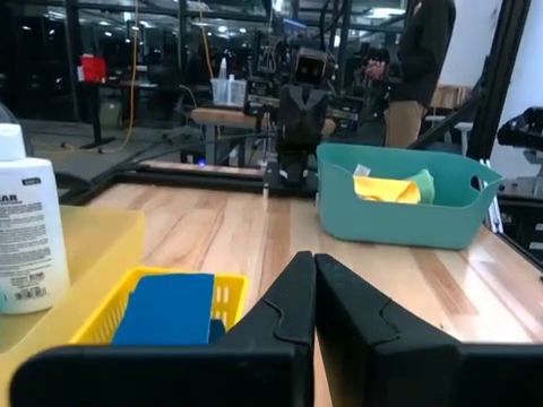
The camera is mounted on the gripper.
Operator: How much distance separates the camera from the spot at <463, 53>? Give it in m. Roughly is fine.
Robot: 4.03 m
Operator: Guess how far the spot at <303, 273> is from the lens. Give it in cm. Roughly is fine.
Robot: 9 cm
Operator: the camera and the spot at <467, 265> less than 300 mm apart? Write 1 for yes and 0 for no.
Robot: 0
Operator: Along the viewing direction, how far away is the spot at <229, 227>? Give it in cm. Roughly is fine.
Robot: 60 cm
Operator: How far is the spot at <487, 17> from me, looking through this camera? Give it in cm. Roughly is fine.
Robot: 389 cm
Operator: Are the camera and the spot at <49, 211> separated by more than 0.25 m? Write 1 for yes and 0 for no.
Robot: 1
